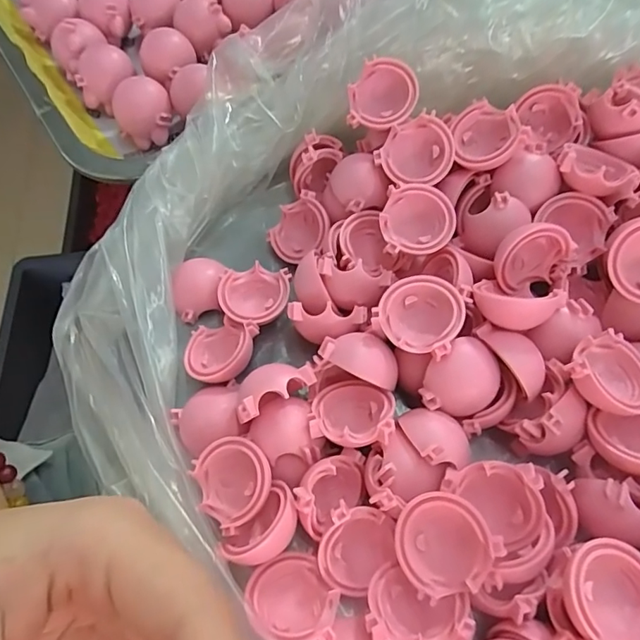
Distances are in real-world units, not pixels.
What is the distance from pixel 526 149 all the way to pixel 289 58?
11.6 cm

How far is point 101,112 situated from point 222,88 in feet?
0.295

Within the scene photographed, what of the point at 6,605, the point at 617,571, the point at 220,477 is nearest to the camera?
the point at 6,605

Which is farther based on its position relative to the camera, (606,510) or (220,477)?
(220,477)

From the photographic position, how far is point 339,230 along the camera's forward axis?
0.210m

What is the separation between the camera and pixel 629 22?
0.203m

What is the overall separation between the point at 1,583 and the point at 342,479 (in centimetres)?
10.5

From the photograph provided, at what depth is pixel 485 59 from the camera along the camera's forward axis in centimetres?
20.9

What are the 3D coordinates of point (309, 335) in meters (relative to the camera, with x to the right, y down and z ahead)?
(-0.004, 0.006, 0.195)

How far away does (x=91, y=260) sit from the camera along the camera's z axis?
8.32 inches

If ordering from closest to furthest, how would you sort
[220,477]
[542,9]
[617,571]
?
1. [617,571]
2. [220,477]
3. [542,9]

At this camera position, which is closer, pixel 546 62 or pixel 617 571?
pixel 617 571

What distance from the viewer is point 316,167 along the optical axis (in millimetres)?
229

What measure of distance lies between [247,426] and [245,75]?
16.1 centimetres

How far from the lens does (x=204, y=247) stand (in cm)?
23.8

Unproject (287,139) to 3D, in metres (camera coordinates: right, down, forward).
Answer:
(-0.015, -0.082, 0.227)

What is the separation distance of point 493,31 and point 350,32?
5.9 centimetres

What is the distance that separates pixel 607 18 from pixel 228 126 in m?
0.162

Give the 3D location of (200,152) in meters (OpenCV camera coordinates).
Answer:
(-0.052, -0.073, 0.219)

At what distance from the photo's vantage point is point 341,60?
218 millimetres

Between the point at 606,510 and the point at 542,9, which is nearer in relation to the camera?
the point at 606,510

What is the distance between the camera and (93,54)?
26.5 centimetres

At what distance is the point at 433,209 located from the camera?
202 millimetres
